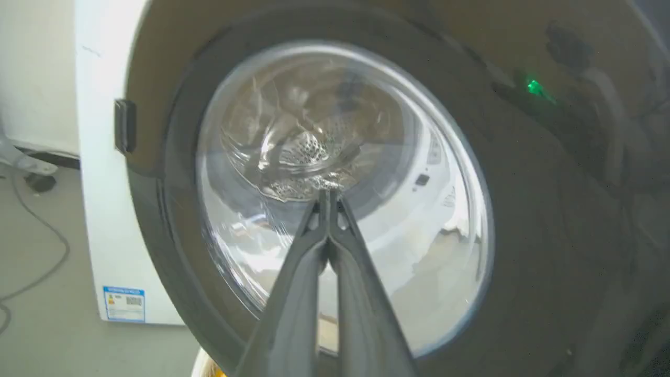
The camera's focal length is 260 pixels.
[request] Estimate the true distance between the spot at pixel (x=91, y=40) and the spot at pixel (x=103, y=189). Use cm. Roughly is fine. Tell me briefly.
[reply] Somewhere around 19 centimeters.
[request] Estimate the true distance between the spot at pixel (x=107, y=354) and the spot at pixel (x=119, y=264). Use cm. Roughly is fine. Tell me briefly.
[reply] Somewhere around 22 centimeters.
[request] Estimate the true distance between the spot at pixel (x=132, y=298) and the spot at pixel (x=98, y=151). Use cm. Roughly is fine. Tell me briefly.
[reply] Somewhere around 30 centimeters.
